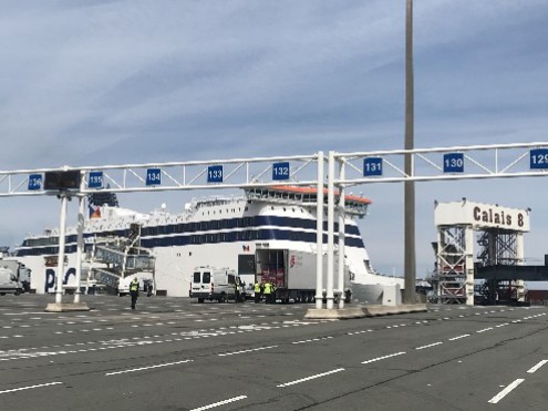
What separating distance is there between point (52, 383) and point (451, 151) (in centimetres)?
2328

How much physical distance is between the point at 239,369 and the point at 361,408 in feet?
13.7

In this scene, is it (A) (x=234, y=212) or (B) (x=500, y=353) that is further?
(A) (x=234, y=212)

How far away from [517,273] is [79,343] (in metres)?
65.4

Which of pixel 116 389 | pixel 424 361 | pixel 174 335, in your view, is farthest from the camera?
pixel 174 335

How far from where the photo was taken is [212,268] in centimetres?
5443

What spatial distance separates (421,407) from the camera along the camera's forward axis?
9294 mm

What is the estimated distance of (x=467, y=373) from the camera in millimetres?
12989

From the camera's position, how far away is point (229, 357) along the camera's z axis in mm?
15074

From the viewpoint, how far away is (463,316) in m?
37.3

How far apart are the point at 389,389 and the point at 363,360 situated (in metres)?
4.07

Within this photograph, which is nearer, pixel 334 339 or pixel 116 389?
pixel 116 389

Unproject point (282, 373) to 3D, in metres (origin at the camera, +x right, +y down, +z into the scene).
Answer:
(0.15, 2.88, 12.33)

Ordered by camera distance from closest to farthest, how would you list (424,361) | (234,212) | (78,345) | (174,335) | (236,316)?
(424,361)
(78,345)
(174,335)
(236,316)
(234,212)

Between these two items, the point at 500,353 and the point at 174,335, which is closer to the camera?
the point at 500,353

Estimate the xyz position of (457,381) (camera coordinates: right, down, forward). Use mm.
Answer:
(2988, 2867, 11880)

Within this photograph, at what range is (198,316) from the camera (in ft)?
106

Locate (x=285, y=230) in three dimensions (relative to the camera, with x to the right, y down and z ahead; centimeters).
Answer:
(111, 258, 7313)

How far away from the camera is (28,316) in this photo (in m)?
30.5

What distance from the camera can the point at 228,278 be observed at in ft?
178

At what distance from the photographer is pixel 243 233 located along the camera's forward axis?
7331cm

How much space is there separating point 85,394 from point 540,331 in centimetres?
2001

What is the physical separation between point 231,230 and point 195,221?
20.3 ft
